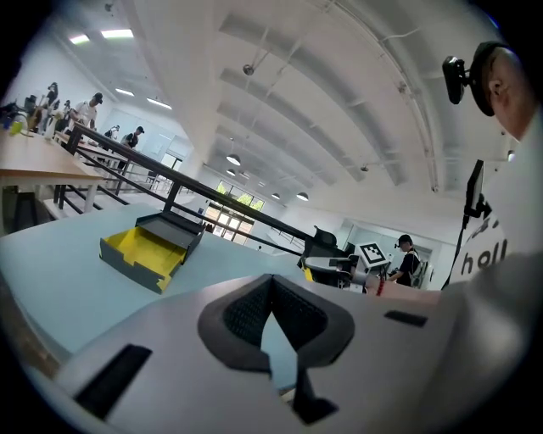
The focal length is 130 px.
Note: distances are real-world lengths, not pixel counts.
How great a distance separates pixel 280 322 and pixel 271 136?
15.329 feet

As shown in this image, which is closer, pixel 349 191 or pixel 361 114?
pixel 361 114

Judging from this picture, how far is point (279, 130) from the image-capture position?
11.651 feet

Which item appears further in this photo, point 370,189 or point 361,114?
point 370,189

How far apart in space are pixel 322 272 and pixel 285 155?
15.987ft

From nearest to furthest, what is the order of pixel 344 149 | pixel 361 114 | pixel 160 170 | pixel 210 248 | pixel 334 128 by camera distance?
pixel 210 248
pixel 160 170
pixel 361 114
pixel 334 128
pixel 344 149

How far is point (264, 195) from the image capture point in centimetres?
689.6

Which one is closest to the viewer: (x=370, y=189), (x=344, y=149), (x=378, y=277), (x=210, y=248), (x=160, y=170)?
(x=378, y=277)

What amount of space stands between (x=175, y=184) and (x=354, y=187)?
534.2 cm

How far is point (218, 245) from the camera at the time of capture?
26.73 inches

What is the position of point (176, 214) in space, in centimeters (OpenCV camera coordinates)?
(-45.2, -0.3, 53.3)

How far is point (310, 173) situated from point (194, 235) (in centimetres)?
519.5

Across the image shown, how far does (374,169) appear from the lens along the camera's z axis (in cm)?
320.6

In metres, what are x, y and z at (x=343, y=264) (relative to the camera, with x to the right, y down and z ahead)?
(0.162, 0.111, 0.255)

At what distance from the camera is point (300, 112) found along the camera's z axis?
267.4 centimetres

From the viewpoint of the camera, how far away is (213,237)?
0.752 m

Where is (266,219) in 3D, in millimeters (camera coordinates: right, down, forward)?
(-38, 38, 1113)

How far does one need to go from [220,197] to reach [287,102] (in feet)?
10.454

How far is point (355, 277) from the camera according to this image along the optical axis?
0.218 m

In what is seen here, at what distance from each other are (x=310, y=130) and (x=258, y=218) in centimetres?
332.6

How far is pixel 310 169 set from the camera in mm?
4752

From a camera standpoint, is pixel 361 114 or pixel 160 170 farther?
pixel 361 114

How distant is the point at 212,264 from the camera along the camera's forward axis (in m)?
0.466
